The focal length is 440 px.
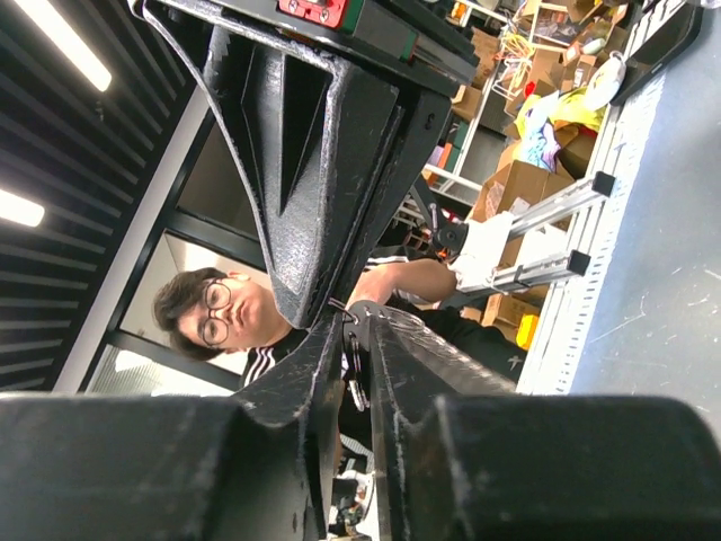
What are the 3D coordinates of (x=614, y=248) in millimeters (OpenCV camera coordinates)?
(306, -26, 531)

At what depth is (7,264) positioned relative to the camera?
261.5 centimetres

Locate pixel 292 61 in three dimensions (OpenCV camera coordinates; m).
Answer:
(-0.017, -0.052, 0.110)

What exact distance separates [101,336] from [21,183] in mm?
1378

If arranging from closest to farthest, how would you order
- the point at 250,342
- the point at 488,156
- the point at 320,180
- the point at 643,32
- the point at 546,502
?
the point at 546,502 < the point at 320,180 < the point at 643,32 < the point at 250,342 < the point at 488,156

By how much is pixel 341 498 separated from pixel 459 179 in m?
2.923

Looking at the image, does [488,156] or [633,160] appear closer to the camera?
[633,160]

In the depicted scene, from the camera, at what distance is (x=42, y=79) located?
2.431 meters

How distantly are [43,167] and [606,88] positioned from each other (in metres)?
3.064

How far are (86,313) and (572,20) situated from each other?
4107 mm

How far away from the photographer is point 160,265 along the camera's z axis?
12.290 feet

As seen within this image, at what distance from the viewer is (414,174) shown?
0.136 metres

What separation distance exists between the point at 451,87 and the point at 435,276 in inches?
30.59

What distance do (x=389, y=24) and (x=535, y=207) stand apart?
2.329ft

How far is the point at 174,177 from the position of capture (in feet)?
12.210

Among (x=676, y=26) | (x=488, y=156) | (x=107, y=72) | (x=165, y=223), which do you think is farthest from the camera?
(x=165, y=223)

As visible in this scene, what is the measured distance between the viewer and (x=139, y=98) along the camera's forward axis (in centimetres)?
331.3

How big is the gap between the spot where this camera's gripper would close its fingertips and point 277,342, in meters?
0.810

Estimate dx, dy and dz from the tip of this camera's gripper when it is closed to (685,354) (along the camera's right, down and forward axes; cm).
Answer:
(27.9, 5.4, 22.3)

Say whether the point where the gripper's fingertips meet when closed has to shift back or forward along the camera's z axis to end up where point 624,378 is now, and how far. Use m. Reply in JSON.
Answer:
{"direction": "forward", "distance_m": 0.283}

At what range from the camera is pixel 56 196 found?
9.277 ft

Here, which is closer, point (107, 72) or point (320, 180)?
point (320, 180)

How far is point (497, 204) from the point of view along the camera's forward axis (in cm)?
216.2

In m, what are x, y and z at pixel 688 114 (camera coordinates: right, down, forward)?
(0.367, -0.175, 0.490)

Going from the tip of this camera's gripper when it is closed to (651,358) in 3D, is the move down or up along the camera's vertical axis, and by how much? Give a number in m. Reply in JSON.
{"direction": "down", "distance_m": 0.065}

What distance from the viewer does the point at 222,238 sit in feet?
12.621

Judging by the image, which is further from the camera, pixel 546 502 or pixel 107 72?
pixel 107 72
